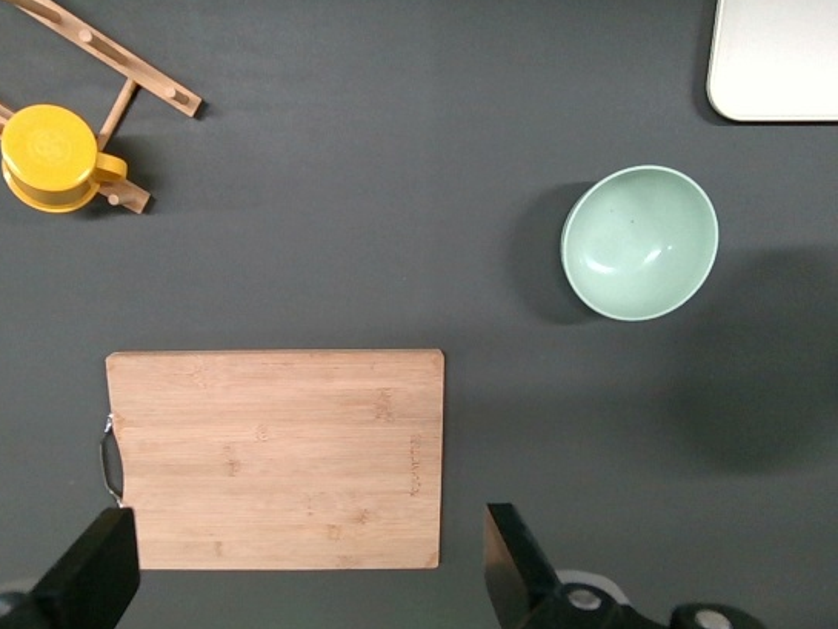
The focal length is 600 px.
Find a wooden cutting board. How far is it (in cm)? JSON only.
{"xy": [269, 459], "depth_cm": 60.4}
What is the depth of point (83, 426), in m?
0.610
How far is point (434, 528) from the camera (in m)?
0.621
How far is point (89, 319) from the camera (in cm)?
58.6
